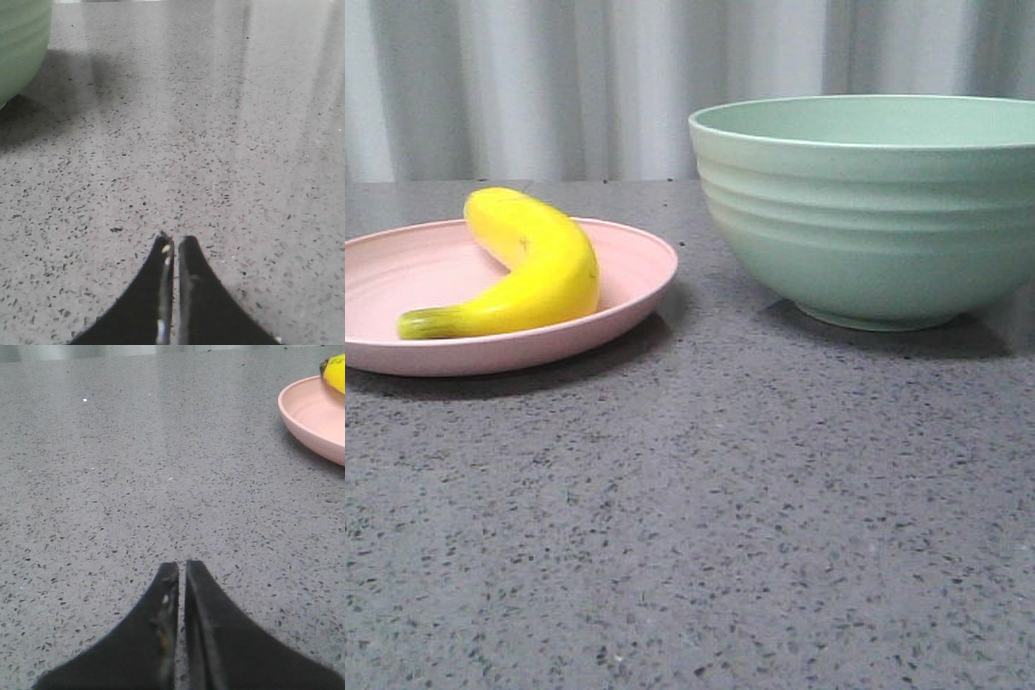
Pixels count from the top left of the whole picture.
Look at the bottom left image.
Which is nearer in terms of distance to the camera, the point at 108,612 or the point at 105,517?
the point at 108,612

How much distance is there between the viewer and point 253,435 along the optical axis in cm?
31.8

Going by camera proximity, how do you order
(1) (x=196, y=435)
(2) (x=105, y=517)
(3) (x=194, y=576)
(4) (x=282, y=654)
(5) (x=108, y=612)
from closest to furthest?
(4) (x=282, y=654) → (3) (x=194, y=576) → (5) (x=108, y=612) → (2) (x=105, y=517) → (1) (x=196, y=435)

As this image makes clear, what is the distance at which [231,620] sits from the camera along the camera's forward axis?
0.08 metres

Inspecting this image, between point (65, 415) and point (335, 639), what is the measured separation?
0.33 meters

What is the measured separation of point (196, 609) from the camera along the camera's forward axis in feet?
0.28

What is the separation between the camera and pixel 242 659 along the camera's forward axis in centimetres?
6.1

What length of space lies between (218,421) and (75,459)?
0.477ft

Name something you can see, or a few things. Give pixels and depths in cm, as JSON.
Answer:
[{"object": "plate", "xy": [337, 424], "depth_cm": 32.4}]

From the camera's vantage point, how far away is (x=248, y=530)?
0.693 ft

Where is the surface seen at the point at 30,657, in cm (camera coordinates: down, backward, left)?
(5.8, -15.2, 5.9)

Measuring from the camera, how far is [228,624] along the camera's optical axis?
75 mm

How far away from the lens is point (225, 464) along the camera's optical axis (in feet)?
0.91

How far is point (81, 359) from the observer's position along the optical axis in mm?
573

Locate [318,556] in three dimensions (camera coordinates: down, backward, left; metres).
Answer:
(0.021, -0.192, -0.079)

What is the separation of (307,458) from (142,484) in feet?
0.44

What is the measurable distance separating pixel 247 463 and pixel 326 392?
0.15m

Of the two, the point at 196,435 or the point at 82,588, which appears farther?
the point at 196,435
